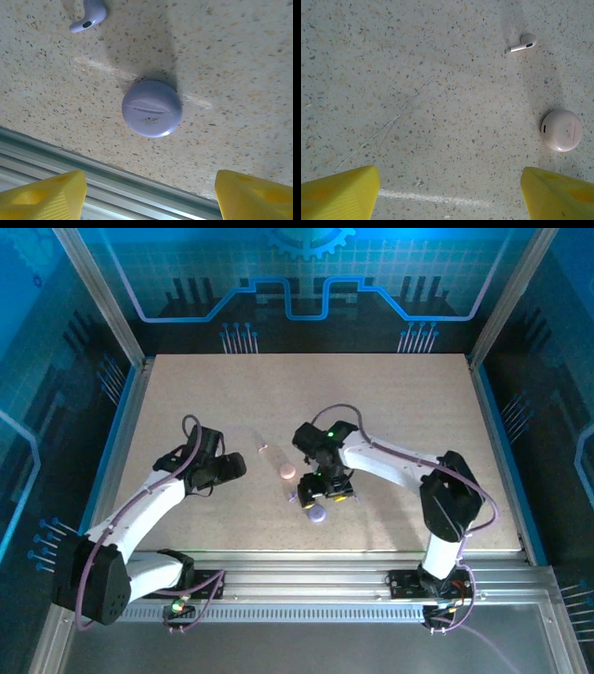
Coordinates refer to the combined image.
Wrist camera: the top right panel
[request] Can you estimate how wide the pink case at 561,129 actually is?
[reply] ~4.8 cm
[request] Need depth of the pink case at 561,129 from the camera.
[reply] ~19.7 cm
